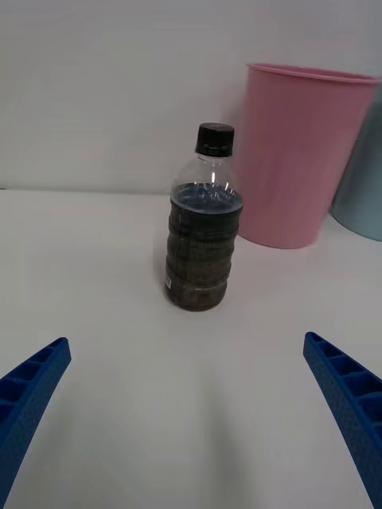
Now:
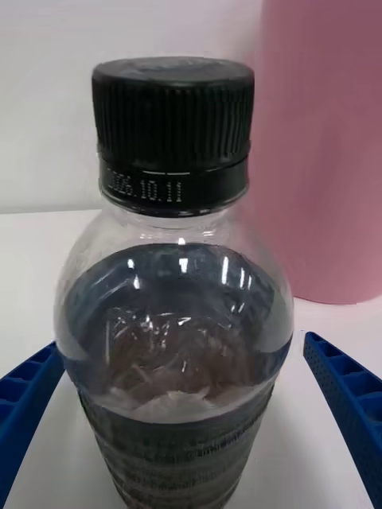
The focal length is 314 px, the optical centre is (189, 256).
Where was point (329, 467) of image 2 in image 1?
[263, 298]
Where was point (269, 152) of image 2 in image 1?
[245, 160]
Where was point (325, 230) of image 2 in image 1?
[272, 201]
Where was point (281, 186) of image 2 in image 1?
[250, 178]
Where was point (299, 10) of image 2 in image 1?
[259, 98]
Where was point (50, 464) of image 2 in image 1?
[135, 289]
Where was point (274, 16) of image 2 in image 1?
[249, 97]
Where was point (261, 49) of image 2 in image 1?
[243, 110]
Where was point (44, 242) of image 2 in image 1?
[106, 209]
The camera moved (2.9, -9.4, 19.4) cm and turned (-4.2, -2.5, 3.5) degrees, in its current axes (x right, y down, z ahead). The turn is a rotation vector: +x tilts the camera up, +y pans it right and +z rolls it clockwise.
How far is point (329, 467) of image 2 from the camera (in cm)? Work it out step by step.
In image 1: (263, 298)
Lens distortion: small
With the camera's turn undone = (263, 298) rotated by (4.2, 2.5, -3.5) degrees = (279, 270)
Shift in y = 270 - 467 = -197 px
Pixels from centre = 270 - 256 = 14 px
Depth = (focal length × move down - pixels from centre × move ahead) / shift = (314 × (-9.4) - 14 × 19.4) / (-197) = (-2951.6 - 271.6) / (-197) = -3223.2 / (-197) = 16.4 cm
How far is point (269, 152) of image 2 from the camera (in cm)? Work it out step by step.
In image 1: (245, 160)
Lens distortion: small
With the camera's turn undone = (245, 160) rotated by (4.2, 2.5, -3.5) degrees = (254, 129)
Shift in y = 129 - 152 = -23 px
Pixels from centre = 129 - 256 = -127 px
Depth = (focal length × move down - pixels from centre × move ahead) / shift = (314 × (-9.4) - (-127) × 19.4) / (-23) = (-2951.6 - (-2463.8)) / (-23) = -487.8 / (-23) = 21.2 cm
